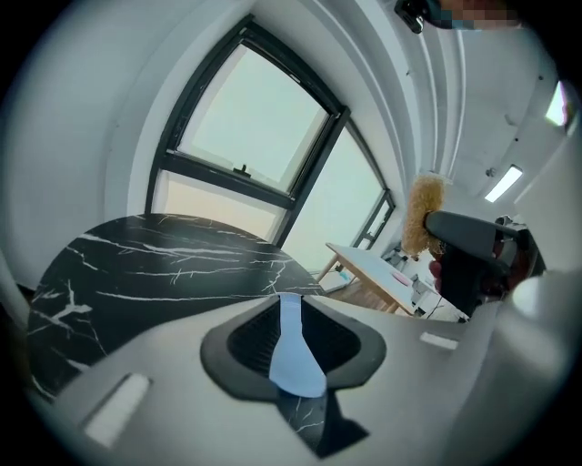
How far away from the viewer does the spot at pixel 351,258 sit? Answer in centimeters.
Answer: Roughly 100.4cm from the viewpoint.
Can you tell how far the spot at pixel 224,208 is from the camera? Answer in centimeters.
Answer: 85.2cm.
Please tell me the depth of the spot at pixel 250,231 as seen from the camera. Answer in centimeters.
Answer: Depth: 104.8cm.
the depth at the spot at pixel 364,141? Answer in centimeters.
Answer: Somewhere near 120.7cm.
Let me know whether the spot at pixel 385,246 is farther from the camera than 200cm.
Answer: yep
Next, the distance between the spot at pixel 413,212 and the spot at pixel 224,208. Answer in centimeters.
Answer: roughly 93.6cm
